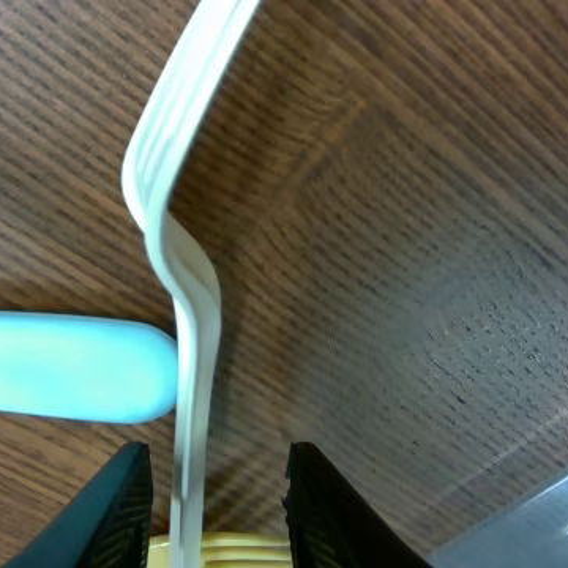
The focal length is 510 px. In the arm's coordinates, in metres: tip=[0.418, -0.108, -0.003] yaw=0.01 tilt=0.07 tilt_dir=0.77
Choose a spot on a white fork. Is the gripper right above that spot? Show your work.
White fork: pixel (177, 108)
Where the gripper would land: (217, 426)
Gap right in the picture ≈ -0.006 m
Gap up in the picture ≈ 0.062 m
Picture right, in the arm's axes = (cos(yaw), sin(yaw)) = (cos(0.01), sin(0.01)) = (1.000, 0.010)
Picture up, in the arm's axes = (-sin(yaw), cos(yaw)) = (-0.010, 1.000)
Move = gap right × picture right + gap up × picture up = -0.006 × (1.000, 0.010) + 0.062 × (-0.010, 1.000) = (-0.007, 0.062) m
Goal = tip + move = (0.418, -0.108) + (-0.007, 0.062) = (0.411, -0.046) m
Length of the move = √((-0.007)² + 0.062²) = 0.062 m
Lined up (within 0.02 m)? 0.062 ≥ 0.02, so no
